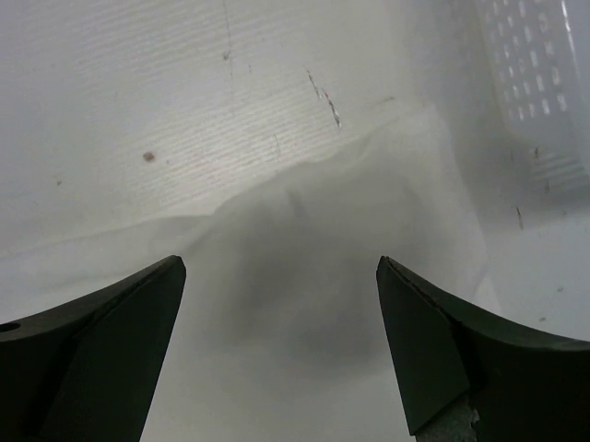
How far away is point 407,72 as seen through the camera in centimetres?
21.0

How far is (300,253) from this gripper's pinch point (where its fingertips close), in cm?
7.2

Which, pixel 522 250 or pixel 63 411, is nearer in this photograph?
pixel 63 411

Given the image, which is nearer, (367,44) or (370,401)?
(367,44)

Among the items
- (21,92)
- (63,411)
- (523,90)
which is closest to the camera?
(63,411)

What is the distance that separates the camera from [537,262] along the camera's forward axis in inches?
8.92

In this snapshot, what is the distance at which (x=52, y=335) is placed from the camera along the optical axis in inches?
2.76

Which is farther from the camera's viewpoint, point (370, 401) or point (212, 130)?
point (370, 401)

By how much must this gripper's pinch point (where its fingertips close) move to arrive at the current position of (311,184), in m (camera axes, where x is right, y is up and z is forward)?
(0.016, 0.042, 0.066)

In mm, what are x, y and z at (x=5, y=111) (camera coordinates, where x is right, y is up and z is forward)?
(-166, 66, 204)

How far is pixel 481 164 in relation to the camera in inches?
8.57

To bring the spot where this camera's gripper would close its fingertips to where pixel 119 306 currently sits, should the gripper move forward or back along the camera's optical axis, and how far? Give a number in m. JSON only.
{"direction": "back", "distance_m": 0.054}

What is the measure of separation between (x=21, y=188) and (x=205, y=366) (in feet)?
0.502

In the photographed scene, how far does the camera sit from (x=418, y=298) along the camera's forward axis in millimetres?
102

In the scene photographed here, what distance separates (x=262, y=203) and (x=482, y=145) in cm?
13.7

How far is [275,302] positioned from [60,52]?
190 millimetres

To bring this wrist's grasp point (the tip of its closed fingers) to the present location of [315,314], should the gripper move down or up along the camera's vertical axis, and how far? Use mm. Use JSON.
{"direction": "down", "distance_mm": 38}

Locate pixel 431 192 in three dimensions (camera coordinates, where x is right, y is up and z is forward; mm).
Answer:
(83, 20, 219)

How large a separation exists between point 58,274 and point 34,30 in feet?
0.458

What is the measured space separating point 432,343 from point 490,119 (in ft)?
0.575

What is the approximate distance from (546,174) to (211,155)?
0.669 feet

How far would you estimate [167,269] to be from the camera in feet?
0.426

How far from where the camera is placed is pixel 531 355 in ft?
0.177

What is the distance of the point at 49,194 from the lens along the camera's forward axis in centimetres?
21.1

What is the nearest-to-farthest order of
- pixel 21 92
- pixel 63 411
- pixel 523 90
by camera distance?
1. pixel 63 411
2. pixel 523 90
3. pixel 21 92

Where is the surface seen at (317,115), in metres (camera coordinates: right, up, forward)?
(0.013, 0.065, 0.211)

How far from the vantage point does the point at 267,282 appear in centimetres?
22.2
